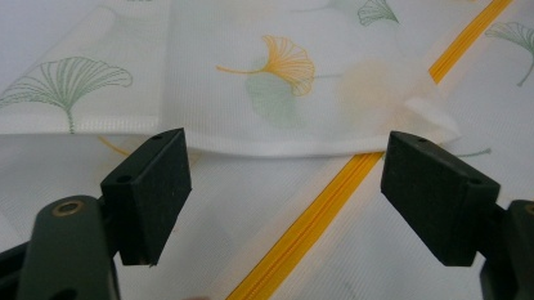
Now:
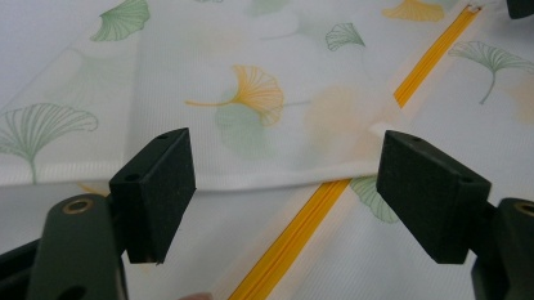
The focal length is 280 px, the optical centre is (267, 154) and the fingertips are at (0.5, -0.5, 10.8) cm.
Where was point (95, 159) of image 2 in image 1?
[131, 114]
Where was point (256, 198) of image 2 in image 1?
[286, 167]
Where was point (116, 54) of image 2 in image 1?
[148, 14]
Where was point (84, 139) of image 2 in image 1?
[119, 94]
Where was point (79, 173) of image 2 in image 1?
[115, 126]
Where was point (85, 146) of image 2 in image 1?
[120, 101]
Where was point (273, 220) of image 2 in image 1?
[300, 193]
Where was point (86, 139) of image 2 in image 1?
[121, 94]
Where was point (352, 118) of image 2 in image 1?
[385, 92]
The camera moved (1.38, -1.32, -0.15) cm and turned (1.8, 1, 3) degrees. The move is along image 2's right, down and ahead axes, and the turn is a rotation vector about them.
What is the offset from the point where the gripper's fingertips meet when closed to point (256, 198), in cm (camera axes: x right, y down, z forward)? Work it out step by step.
Same point in image 1: (286, 167)
Lens distortion: small
With the camera's turn undone = (286, 167) rotated by (-1.8, -1, -3) degrees = (282, 175)
Parallax in x = 282 - 256 = 26 px
Pixels from centre = 282 - 267 = 15 px
Depth = (focal length * move right - pixels from centre * move ahead) / parallax = (280 * 1.38 - 15 * (-0.15)) / 26 = (386.4 - (-2.25)) / 26 = 388.65 / 26 = 14.9 cm
Right of the camera = (x - centre x) * depth / focal length = (256 - 267) * 14.9 / 280 = -0.6 cm
Down from the camera = (y - centre y) * depth / focal length = (198 - 154) * 14.9 / 280 = 2.3 cm
From the fingertips = (right, down, depth) - fingertips = (-0.6, 2.3, 14.9) - (0.5, -0.5, 10.8) = (-1.1, 2.8, 4.1) cm
Is that point where the fingertips would close? no
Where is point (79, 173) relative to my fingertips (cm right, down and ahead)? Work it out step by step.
Same point in image 1: (115, 126)
Lens distortion: small
With the camera's turn undone = (115, 126) rotated by (-1.8, -1, -3) degrees = (108, 143)
Parallax in y = 143 - 173 = -30 px
Pixels from centre = 143 - 154 = -11 px
Depth = (focal length * move down - pixels from centre * move ahead) / parallax = (280 * (-1.32) - (-11) * (-0.15)) / (-30) = (-369.6 - 1.65) / (-30) = -371.25 / (-30) = 12.4 cm
Right of the camera = (x - centre x) * depth / focal length = (79 - 267) * 12.4 / 280 = -8.3 cm
Down from the camera = (y - centre y) * depth / focal length = (173 - 154) * 12.4 / 280 = 0.8 cm
From the fingertips = (right, down, depth) - fingertips = (-8.3, 0.8, 12.4) - (0.5, -0.5, 10.8) = (-8.8, 1.3, 1.6) cm
Is that point where the fingertips would close? no
